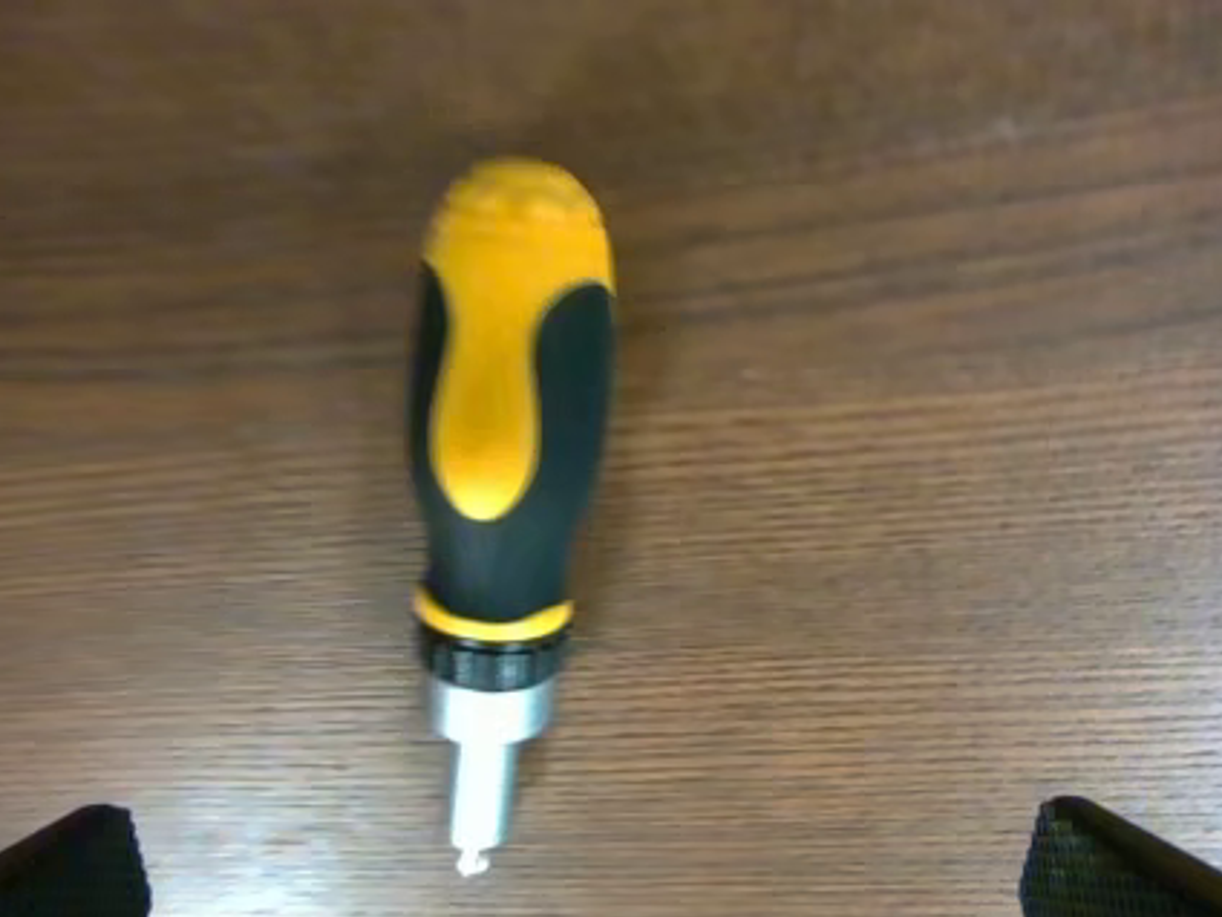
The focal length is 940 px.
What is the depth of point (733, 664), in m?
0.162
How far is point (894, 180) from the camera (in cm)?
14.0
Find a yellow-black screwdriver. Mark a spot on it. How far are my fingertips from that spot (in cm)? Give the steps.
Where the fingertips would meet: pixel (582, 852), depth: about 9.5 cm
Yellow-black screwdriver: pixel (514, 335), depth: about 12.2 cm
Ahead = object depth - fingertip depth = 12.2 - 9.5 = 2.7 cm
Right of the fingertips: about -0.9 cm
Down from the fingertips: about -5.8 cm
Total distance = sqrt(ahead^2 + right^2 + down^2) = sqrt(2.7^2 + (-0.9)^2 + (-5.8)^2) = 6.5 cm
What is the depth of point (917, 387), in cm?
14.7
